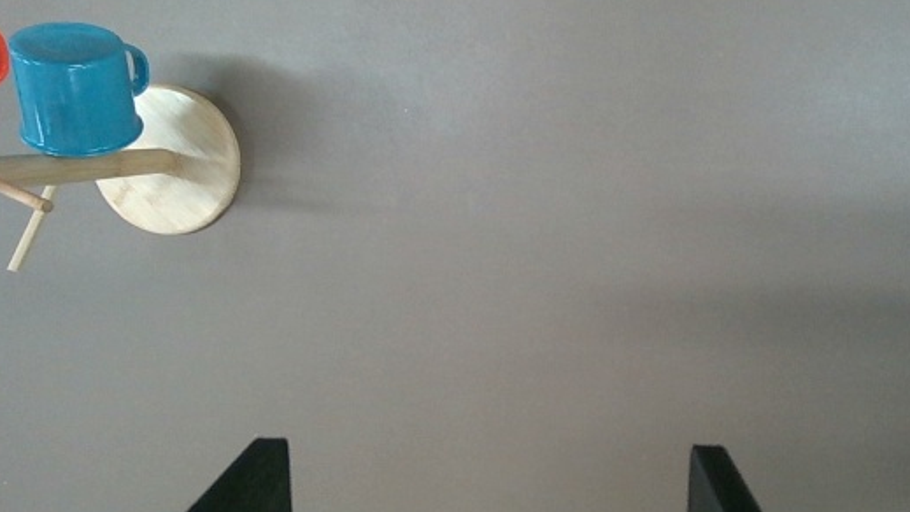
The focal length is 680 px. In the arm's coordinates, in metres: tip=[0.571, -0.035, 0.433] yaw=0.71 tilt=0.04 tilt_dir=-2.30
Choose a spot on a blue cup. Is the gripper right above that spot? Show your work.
Blue cup: pixel (78, 83)
Where the gripper would land: (542, 252)
Error right in the image ≈ -0.295 m
Error up in the image ≈ 0.134 m
Image right, in the arm's axes = (cos(yaw), sin(yaw)) = (cos(0.71), sin(0.71)) = (0.758, 0.652)
Image up, in the arm's axes = (-sin(yaw), cos(yaw)) = (-0.652, 0.758)
Move = error right · image right + error up · image up = -0.295 · (0.758, 0.652) + 0.134 · (-0.652, 0.758) = (-0.311, -0.091) m
Target = tip + move = (0.571, -0.035) + (-0.311, -0.091) = (0.260, -0.126) m
Distance to move = √((-0.311)² + (-0.091)²) = 0.324 m
Lined up (within 0.02 m)? 0.324 ≥ 0.02, so no
